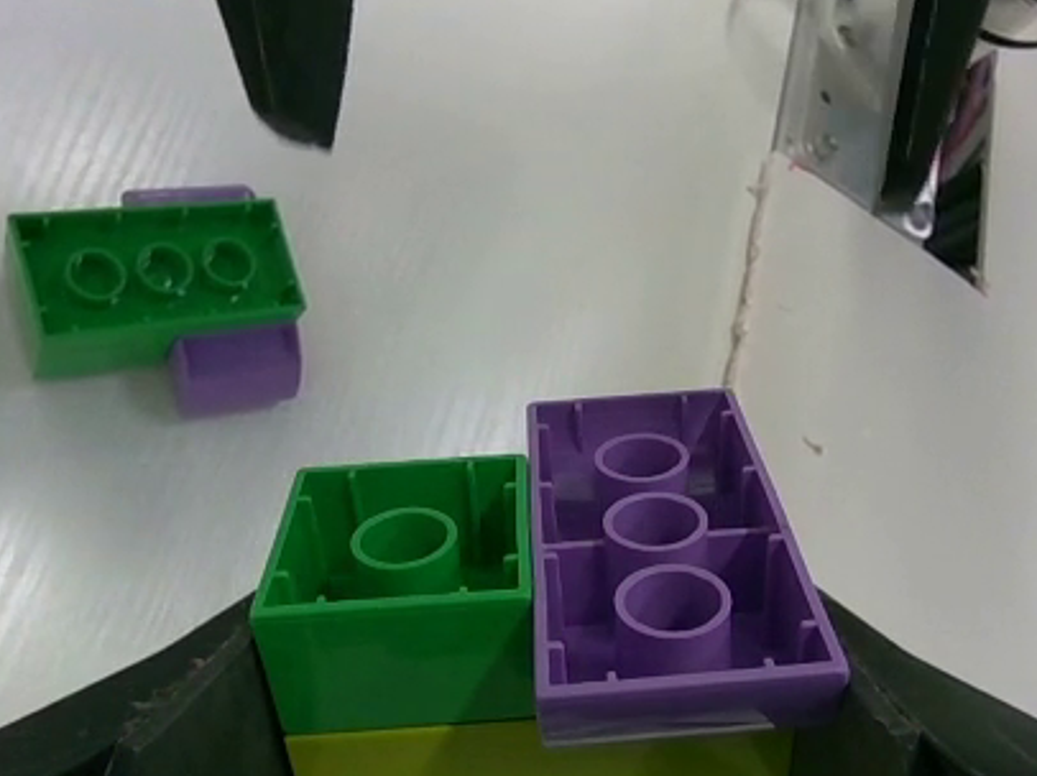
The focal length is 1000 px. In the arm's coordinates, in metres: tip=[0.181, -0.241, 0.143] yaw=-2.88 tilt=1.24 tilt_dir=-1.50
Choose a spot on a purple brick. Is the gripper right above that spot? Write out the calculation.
Purple brick: at (680, 619)
Where the gripper would land: (546, 602)
Error right in the picture ≈ 0.001 m
Error up in the picture ≈ -0.008 m
Picture right, in the arm's axes = (cos(yaw), sin(yaw)) = (cos(-2.88), sin(-2.88)) = (-0.966, -0.259)
Picture up, in the arm's axes = (-sin(yaw), cos(yaw)) = (0.259, -0.966)
Move = error right · picture right + error up · picture up = 0.001 · (-0.966, -0.259) + (-0.008) · (0.259, -0.966) = (-0.003, 0.007) m
Target = tip + move = (0.181, -0.241) + (-0.003, 0.007) = (0.178, -0.234) m
Length of the move = √((-0.003)² + 0.007²) = 0.008 m
Lined up (within 0.02 m)? 0.008 < 0.02, so yes
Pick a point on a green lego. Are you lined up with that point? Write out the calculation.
Green lego: at (113, 284)
Where the gripper would land: (546, 602)
Error right in the picture ≈ -0.063 m
Error up in the picture ≈ 0.091 m
Picture right, in the arm's axes = (cos(yaw), sin(yaw)) = (cos(-2.88), sin(-2.88)) = (-0.966, -0.259)
Picture up, in the arm's axes = (-sin(yaw), cos(yaw)) = (0.259, -0.966)
Move = error right · picture right + error up · picture up = -0.063 · (-0.966, -0.259) + 0.091 · (0.259, -0.966) = (0.084, -0.072) m
Target = tip + move = (0.181, -0.241) + (0.084, -0.072) = (0.265, -0.313) m
Length of the move = √(0.084² + (-0.072)²) = 0.111 m
Lined up (within 0.02 m)? 0.111 ≥ 0.02, so no
